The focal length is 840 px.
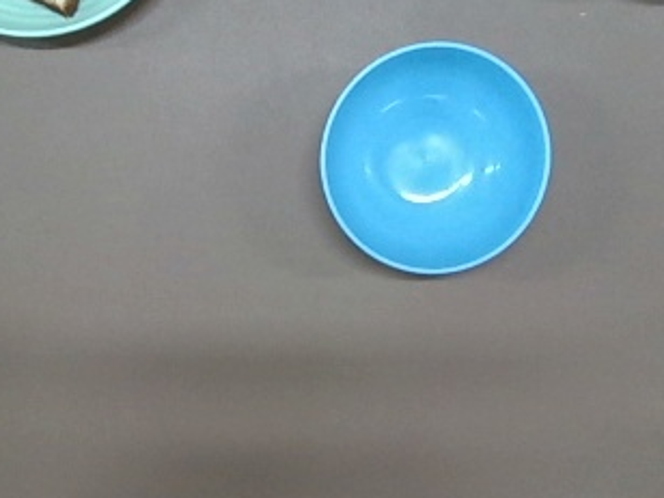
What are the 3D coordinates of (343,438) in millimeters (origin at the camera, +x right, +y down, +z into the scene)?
(8, 130, 563)

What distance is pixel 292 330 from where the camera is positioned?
0.56 m

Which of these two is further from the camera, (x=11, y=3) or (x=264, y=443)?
(x=264, y=443)

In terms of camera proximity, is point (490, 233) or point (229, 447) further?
point (229, 447)

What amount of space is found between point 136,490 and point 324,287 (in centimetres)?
19.2

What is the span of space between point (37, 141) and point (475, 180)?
28.0 centimetres

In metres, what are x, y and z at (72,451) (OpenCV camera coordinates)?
(-0.179, 0.140, 0.559)

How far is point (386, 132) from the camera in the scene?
1.746 feet

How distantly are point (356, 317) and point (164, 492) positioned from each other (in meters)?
0.18

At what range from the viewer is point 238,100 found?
53.9 cm

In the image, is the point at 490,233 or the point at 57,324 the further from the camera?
the point at 57,324

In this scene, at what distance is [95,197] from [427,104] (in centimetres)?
22.0

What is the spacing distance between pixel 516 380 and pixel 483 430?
0.04 m

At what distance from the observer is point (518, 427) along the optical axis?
22.29 inches

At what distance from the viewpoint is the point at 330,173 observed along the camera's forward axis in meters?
0.51

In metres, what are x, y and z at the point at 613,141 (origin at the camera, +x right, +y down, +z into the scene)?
(0.179, -0.068, 0.549)

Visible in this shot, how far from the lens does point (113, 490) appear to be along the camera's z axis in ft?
1.84

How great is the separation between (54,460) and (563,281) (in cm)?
36.5

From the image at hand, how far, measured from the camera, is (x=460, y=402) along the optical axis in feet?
1.85

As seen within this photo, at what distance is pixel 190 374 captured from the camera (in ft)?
1.82

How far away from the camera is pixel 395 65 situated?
508 millimetres
